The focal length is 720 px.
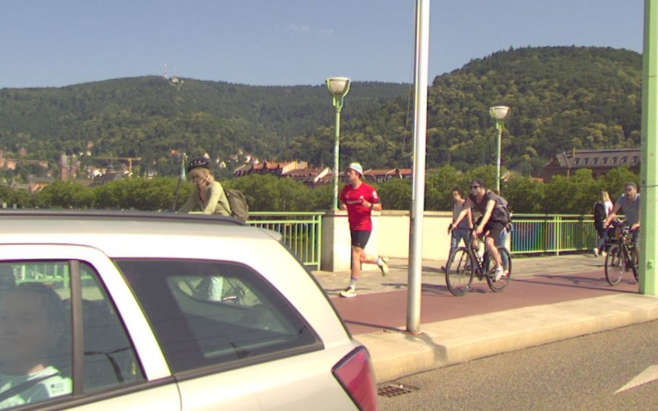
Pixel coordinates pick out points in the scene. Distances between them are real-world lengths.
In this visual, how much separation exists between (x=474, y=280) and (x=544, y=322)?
2.35 meters

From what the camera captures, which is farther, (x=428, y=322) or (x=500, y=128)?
(x=500, y=128)

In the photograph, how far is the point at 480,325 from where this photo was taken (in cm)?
825

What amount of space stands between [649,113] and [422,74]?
595 cm

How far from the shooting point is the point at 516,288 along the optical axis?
1169 centimetres

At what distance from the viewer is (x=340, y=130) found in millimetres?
13508

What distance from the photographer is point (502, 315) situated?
889 cm

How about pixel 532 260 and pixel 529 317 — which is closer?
pixel 529 317

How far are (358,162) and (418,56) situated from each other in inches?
109

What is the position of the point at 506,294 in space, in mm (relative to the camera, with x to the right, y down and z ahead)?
(2607, 1257, 10801)

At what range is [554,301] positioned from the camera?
34.2 ft

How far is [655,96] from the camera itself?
39.0 feet

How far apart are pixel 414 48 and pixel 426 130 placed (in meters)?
0.85

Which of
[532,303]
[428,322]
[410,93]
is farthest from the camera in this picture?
[532,303]

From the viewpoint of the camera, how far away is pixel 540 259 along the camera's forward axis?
17.4 m

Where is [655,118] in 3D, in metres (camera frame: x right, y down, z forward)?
(5.21, -1.34, 11.94)

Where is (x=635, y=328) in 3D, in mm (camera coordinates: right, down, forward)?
(3952, 1517, 9626)

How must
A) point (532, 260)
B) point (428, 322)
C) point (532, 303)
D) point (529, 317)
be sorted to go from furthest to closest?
point (532, 260) → point (532, 303) → point (529, 317) → point (428, 322)

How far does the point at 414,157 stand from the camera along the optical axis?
7653 millimetres

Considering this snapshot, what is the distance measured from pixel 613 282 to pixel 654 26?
4199mm

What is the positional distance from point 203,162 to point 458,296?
4.73m

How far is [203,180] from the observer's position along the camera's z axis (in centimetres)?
723

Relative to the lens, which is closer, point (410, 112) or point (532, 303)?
point (410, 112)
